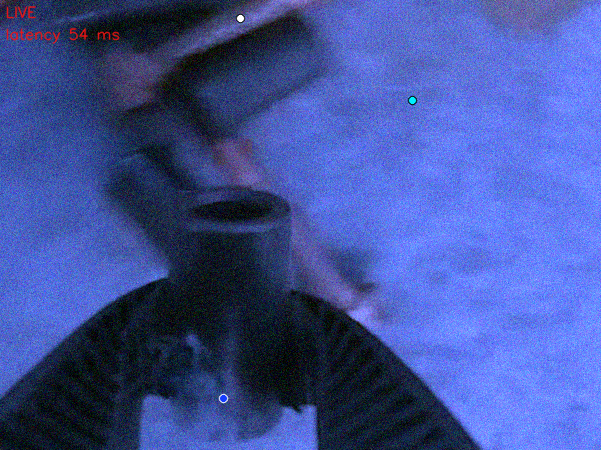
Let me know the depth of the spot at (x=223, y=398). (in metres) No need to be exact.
It's about 0.12 m away.
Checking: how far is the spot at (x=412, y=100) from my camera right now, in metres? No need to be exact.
Around 0.18 m.
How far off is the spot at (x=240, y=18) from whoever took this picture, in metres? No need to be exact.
Close to 0.17 m.
